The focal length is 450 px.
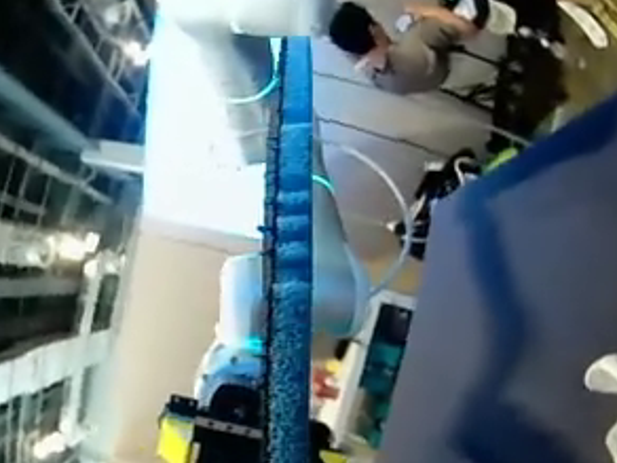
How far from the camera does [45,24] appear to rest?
15.927ft

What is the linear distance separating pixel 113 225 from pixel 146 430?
5467mm

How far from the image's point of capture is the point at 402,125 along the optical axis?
2287 mm

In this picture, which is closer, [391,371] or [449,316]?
[449,316]

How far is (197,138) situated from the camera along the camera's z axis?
1.925 metres

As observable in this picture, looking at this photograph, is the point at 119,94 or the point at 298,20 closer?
the point at 298,20

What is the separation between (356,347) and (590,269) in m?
1.445

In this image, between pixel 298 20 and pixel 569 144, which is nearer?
pixel 298 20

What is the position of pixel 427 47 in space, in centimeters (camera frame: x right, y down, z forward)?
(49.9, -79.6, 174.3)

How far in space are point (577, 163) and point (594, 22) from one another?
164.0 cm

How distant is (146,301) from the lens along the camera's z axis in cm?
237.3

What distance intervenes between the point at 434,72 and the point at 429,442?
1577mm

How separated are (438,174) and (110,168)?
600.2 centimetres

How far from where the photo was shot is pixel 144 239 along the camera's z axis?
235.7 cm

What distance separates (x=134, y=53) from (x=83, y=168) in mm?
2148

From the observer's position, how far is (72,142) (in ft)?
19.597

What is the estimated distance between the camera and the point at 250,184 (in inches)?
79.49

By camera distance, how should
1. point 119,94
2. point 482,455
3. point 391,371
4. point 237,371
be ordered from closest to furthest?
point 237,371
point 482,455
point 391,371
point 119,94

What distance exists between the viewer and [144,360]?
7.803 ft

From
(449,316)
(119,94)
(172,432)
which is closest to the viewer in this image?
(172,432)

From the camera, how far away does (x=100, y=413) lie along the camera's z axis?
6672 millimetres

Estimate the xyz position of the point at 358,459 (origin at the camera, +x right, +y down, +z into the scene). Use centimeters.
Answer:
(23.4, 101.8, 181.8)

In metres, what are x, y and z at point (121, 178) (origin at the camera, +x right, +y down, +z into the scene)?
(-3.153, -0.997, 7.163)
